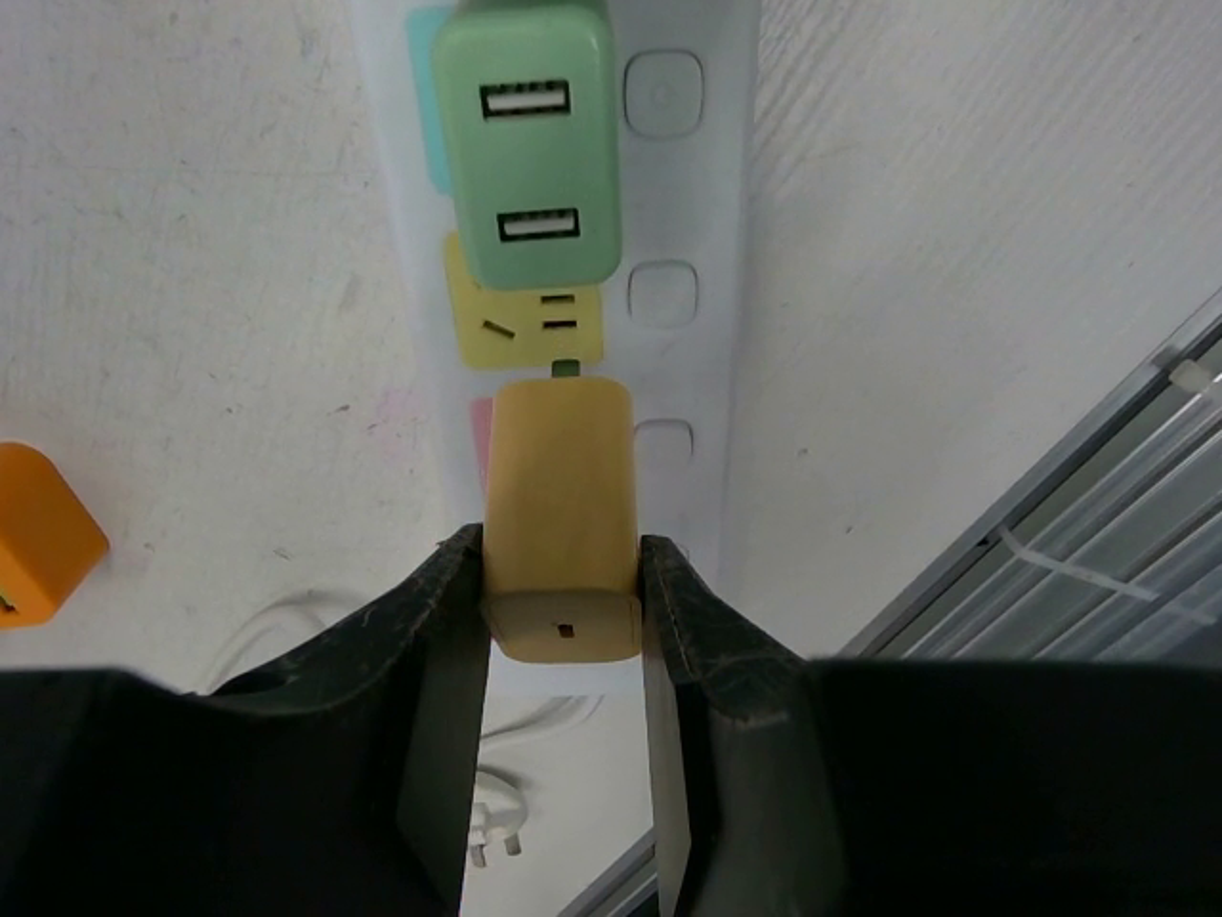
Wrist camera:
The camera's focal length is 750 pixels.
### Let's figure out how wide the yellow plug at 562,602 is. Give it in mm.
Best guess: 26 mm.

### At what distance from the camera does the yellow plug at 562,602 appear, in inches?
Somewhere near 5.0 in.

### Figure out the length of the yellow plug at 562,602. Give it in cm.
I make the yellow plug at 562,602 about 5.4 cm.

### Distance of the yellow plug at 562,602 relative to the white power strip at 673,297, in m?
About 0.079 m, straight-line.

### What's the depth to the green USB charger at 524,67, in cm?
I'd estimate 10.1 cm.

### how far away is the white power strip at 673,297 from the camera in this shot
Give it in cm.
It's roughly 17.2 cm from the lens.

